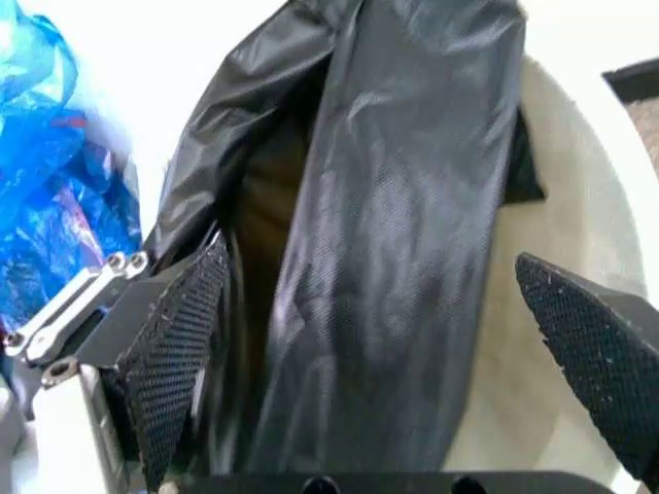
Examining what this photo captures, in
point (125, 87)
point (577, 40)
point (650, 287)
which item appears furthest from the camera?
point (125, 87)

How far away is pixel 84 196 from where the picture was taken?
1.748ft

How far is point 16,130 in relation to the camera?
0.447 m

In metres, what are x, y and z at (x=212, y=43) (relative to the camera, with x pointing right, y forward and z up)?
(-0.158, 0.459, 0.214)

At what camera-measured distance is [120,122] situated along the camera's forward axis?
591mm

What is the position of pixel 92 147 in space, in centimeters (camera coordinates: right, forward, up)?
(-41.1, 58.0, 13.5)

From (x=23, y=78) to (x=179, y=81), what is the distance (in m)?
0.196

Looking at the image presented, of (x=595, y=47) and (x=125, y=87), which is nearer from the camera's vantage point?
(x=595, y=47)

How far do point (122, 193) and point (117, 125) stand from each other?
0.304 feet

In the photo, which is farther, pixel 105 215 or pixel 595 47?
pixel 105 215

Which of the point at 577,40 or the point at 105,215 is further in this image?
the point at 105,215

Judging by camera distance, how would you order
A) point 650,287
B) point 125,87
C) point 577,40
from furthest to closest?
point 125,87
point 577,40
point 650,287

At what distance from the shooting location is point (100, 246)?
534mm

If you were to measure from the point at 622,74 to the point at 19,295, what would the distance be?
871mm

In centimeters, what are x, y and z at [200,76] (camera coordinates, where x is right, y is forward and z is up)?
(-19.1, 50.2, 19.6)

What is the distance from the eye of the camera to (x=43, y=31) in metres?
0.454

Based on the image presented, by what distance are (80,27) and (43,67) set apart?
68 millimetres

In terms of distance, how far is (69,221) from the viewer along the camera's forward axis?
0.510 metres

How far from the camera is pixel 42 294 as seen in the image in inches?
19.57

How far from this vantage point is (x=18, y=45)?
0.439 meters

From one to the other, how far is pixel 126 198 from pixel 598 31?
2.439 ft

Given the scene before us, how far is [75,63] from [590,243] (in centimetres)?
64.9

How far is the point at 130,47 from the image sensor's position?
1.559 ft
